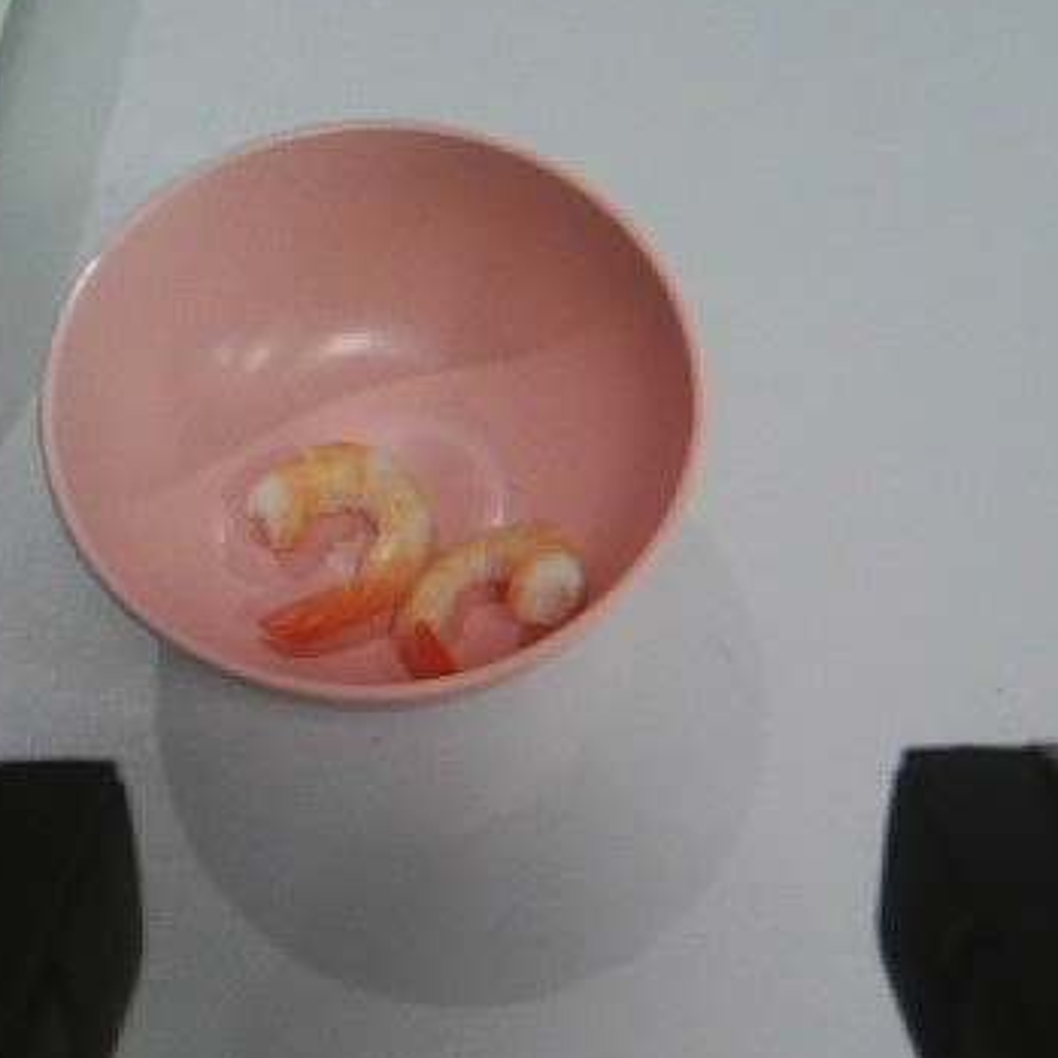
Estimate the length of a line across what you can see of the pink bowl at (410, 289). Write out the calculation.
Actual size ≈ 13.3 cm
Opposite edges: (43, 413), (698, 413)
Apparent size = 698 - 43 = 655 px
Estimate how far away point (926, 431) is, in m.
0.370
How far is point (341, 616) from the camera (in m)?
0.327
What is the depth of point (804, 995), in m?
0.311
